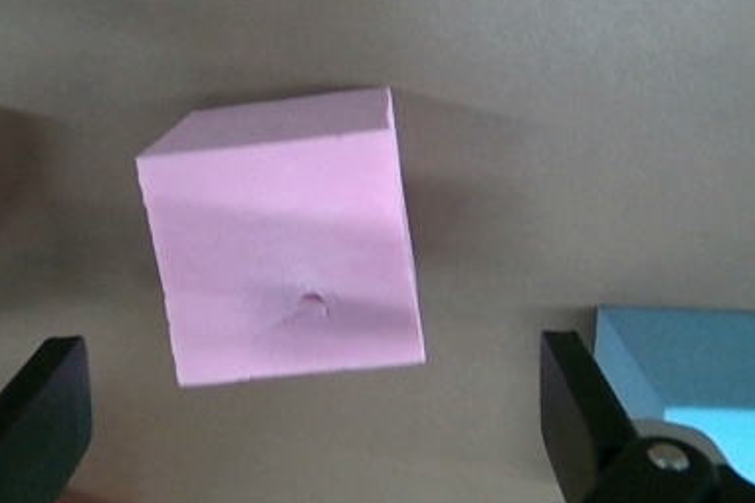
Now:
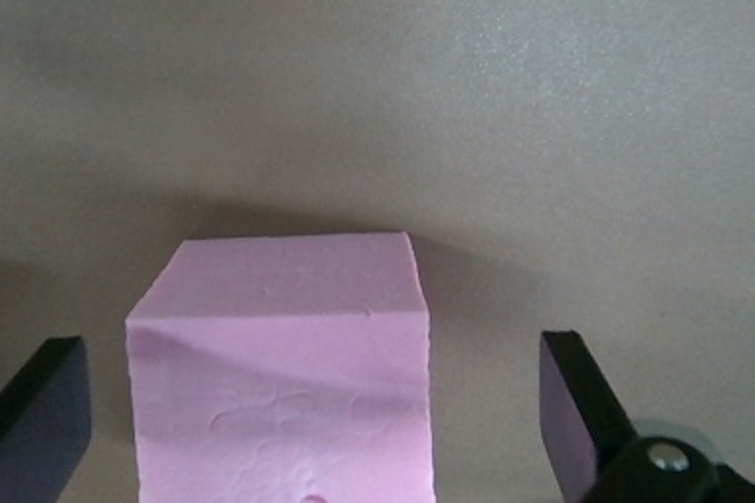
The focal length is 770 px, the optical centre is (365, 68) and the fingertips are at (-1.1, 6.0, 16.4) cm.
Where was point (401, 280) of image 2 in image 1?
[375, 113]
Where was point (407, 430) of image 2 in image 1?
[384, 231]
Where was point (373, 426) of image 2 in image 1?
[355, 229]
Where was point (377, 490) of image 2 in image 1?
[364, 284]
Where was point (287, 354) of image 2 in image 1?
[273, 175]
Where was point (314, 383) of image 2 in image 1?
[299, 196]
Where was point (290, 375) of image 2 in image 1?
[277, 191]
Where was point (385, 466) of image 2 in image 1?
[369, 264]
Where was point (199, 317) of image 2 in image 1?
[196, 151]
